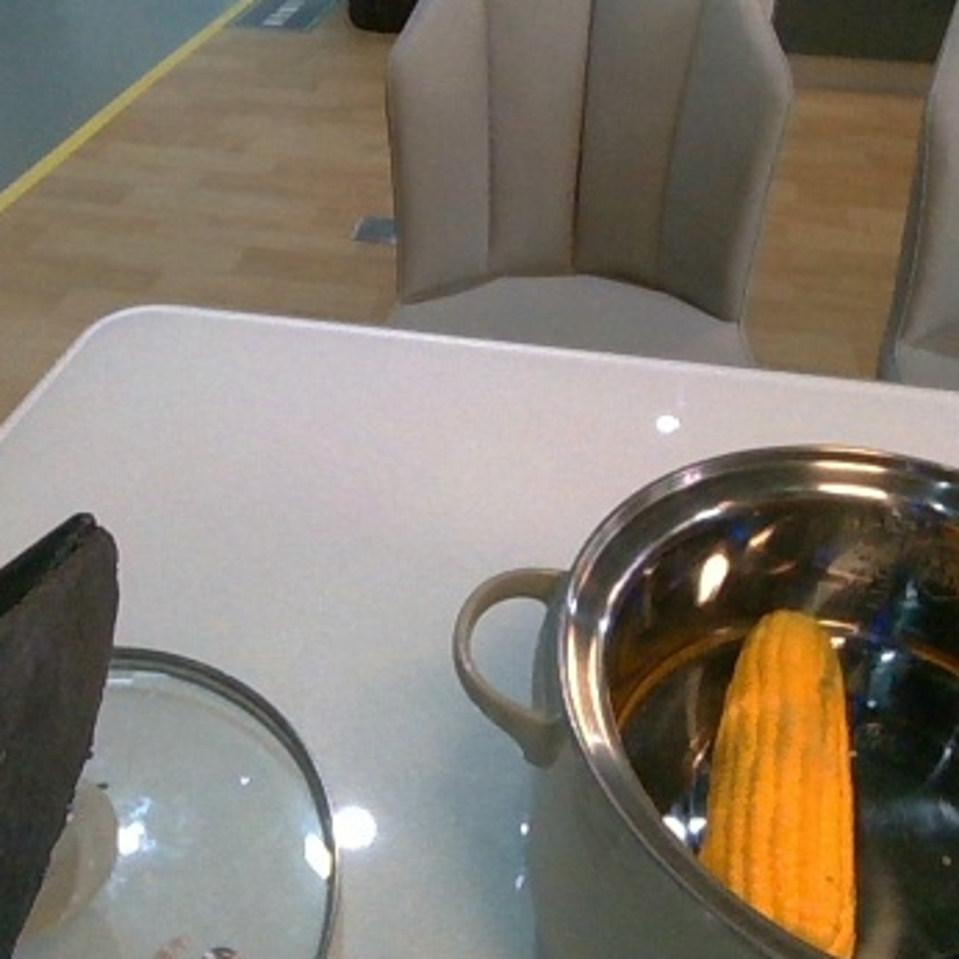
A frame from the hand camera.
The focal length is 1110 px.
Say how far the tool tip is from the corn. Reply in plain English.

The fingertips are 0.33 m from the corn.

